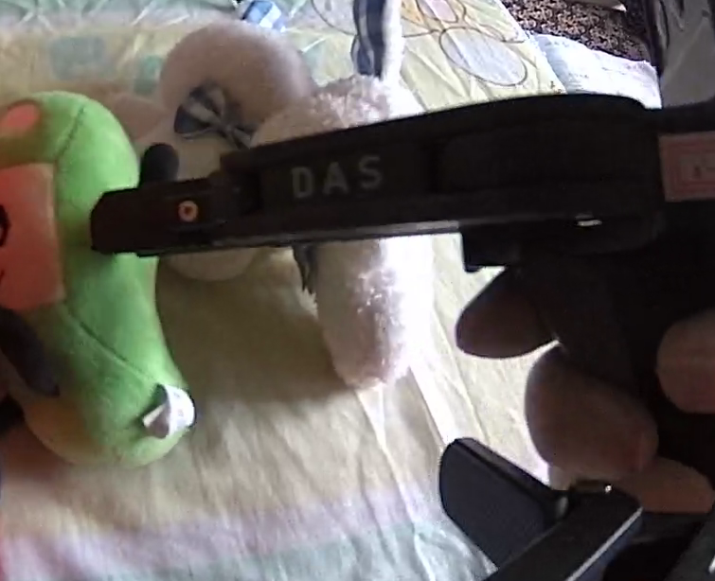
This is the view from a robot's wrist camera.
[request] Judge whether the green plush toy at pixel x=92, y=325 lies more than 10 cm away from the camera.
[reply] Yep
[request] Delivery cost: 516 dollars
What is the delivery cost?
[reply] 516 dollars
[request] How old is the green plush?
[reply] The photo can't show how old it is.
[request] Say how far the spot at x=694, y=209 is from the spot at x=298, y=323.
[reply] Roughly 20.8 cm
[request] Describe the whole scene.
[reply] A black gripper marked "DAS" reaches in from the right, with a person's fingers around its handle. Below it, a green plush toy and a fluffy whitish plush with checkered ribbon lie on a pale yellow patterned cloth. Sunlight falls across the cloth.
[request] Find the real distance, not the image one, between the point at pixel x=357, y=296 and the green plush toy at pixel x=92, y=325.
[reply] Roughly 9.1 cm
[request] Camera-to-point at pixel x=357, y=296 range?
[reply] Roughly 24.5 cm
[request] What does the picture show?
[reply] A hand-held black gripper is held over soft toys lying on a pale patterned cloth.
